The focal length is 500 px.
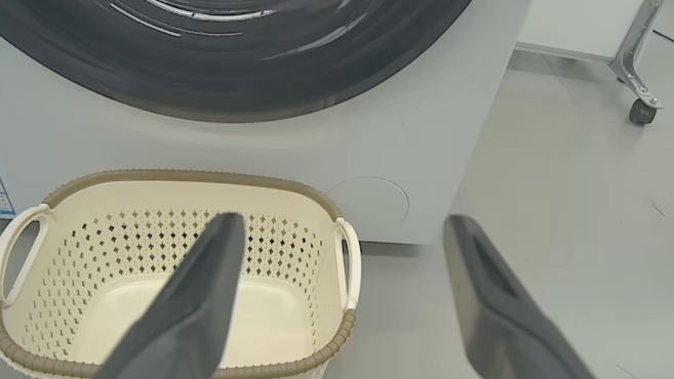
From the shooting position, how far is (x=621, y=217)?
2.417ft

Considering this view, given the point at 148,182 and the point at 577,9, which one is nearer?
the point at 148,182

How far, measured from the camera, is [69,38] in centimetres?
33.6

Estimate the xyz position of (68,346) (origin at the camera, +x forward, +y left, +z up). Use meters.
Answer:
(0.426, 0.224, -0.132)

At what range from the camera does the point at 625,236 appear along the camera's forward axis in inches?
27.94

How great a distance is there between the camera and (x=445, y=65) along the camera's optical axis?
0.422 meters

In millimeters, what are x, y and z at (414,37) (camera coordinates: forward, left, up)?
(369, -59, 113)

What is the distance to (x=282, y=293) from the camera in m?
0.482

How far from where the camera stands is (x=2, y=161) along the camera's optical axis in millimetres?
459

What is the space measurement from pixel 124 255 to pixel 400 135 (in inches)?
11.14

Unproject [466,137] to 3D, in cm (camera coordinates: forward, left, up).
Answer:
(47.9, -12.6, 5.0)

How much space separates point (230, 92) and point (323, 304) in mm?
188

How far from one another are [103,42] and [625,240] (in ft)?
2.295

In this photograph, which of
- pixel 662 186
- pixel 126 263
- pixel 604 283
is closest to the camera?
pixel 126 263

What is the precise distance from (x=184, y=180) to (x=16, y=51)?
16.1 centimetres

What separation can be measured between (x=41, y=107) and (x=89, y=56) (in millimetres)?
108

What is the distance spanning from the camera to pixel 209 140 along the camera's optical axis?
45.8 cm

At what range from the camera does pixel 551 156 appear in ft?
2.687

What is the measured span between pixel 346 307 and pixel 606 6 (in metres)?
0.859

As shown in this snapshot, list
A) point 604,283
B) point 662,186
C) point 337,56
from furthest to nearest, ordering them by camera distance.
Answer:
point 662,186 > point 604,283 > point 337,56

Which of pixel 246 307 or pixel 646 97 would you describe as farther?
pixel 646 97

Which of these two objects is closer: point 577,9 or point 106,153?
point 106,153

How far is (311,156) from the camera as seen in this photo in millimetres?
482
